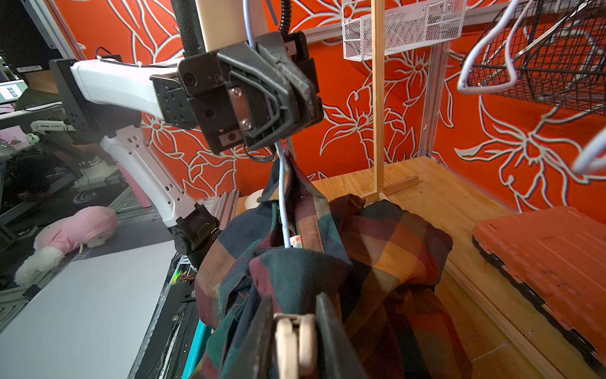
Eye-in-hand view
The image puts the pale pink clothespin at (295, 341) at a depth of 7cm.
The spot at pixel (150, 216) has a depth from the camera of 77cm.
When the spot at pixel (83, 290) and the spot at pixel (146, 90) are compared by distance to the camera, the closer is the spot at pixel (146, 90).
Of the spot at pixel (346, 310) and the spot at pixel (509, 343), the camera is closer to the spot at pixel (346, 310).
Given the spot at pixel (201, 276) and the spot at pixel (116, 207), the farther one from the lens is the spot at pixel (116, 207).
